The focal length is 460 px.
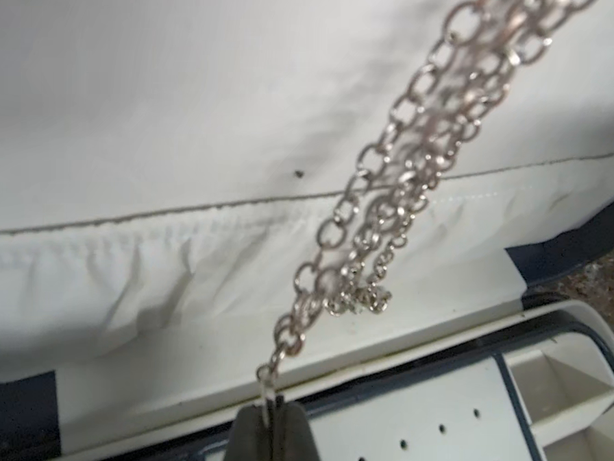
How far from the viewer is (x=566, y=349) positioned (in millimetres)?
185

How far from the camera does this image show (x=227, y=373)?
13.0 cm

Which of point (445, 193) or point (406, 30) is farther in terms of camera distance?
point (445, 193)

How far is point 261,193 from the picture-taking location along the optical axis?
102 millimetres

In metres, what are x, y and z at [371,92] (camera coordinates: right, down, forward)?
(0.011, -0.023, 0.081)

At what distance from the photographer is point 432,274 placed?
171 mm

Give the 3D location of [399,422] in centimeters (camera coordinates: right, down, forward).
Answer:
(2.6, 5.2, 14.7)

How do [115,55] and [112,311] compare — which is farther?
[112,311]

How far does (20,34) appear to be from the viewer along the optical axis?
1.97 inches

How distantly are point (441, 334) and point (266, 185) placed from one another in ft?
0.305

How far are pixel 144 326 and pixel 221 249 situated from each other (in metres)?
0.029

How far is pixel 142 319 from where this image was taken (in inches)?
4.60

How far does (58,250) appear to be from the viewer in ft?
0.282

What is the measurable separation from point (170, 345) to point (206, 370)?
12 millimetres

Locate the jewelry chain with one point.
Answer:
(480, 64)

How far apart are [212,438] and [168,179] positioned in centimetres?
7.0

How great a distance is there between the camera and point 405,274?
0.158 m

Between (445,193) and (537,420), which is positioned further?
(537,420)
